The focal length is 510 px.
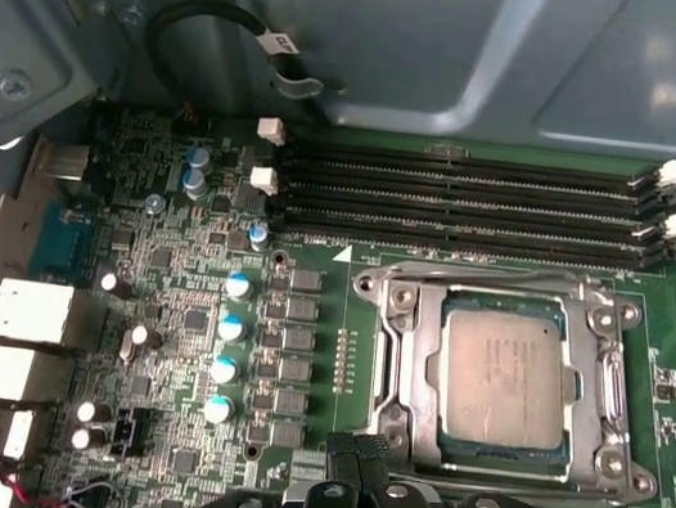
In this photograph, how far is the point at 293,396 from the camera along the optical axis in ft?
0.541

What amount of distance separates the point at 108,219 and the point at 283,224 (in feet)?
0.217

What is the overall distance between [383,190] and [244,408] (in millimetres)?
93

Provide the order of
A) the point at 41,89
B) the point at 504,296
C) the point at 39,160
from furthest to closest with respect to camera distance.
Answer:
the point at 504,296 → the point at 39,160 → the point at 41,89

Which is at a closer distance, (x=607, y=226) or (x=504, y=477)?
(x=504, y=477)

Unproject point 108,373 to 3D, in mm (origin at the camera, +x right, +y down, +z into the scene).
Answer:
(-78, 41, 170)

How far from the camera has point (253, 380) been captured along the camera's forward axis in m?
0.172

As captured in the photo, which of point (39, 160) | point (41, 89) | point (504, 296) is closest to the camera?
point (41, 89)

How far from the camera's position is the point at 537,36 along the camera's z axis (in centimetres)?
14.9

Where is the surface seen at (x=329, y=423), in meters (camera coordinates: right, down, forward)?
(-0.003, 0.056, 0.169)

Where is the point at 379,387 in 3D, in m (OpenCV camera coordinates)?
(0.014, 0.044, 0.169)

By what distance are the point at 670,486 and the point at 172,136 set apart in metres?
0.214

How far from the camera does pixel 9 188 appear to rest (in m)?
0.153

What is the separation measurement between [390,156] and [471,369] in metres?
0.084

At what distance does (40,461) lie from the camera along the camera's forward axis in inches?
6.20

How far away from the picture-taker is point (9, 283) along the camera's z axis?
148 millimetres

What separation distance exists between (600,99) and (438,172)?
0.060 metres

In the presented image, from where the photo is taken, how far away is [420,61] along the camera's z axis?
16.9 cm

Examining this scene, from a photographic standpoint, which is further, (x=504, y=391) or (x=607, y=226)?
(x=607, y=226)

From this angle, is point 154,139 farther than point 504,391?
Yes

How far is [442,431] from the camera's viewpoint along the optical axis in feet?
0.542

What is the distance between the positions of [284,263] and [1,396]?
0.096 m

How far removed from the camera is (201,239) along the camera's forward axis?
0.610 feet
